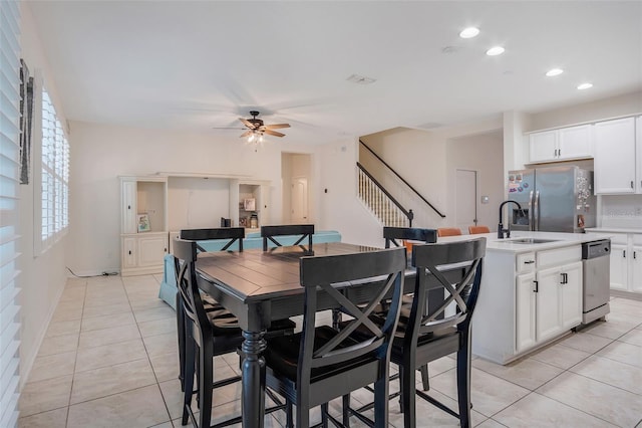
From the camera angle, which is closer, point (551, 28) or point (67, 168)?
point (551, 28)

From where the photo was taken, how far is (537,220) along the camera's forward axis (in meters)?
5.19

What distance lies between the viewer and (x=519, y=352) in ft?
8.71

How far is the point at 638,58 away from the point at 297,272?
4.53m

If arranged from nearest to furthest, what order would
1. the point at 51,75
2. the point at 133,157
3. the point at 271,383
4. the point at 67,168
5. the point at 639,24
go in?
the point at 271,383 → the point at 639,24 → the point at 51,75 → the point at 67,168 → the point at 133,157

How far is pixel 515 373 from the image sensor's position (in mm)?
2547

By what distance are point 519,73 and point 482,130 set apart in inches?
98.6

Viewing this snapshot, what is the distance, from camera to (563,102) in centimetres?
532

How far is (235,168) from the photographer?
793cm

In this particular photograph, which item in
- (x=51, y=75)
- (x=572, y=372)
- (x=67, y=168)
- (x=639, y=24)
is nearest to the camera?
(x=572, y=372)

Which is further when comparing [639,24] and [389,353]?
[639,24]

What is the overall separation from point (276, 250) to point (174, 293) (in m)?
2.01

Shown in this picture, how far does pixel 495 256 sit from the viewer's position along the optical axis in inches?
108

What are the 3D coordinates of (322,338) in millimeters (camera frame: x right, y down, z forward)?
(7, 601, 1696)

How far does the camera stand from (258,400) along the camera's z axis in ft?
4.51

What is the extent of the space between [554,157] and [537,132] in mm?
495

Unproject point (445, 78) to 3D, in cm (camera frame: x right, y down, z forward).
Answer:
(153, -166, 429)

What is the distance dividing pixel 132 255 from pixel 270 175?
3.43 m

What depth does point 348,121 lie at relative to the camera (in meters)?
6.38

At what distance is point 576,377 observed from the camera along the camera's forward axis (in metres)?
2.48

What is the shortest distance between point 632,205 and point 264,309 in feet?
19.4

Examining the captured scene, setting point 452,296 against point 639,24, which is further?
point 639,24

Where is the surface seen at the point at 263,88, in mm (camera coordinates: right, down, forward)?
(-761, -1649, 4617)
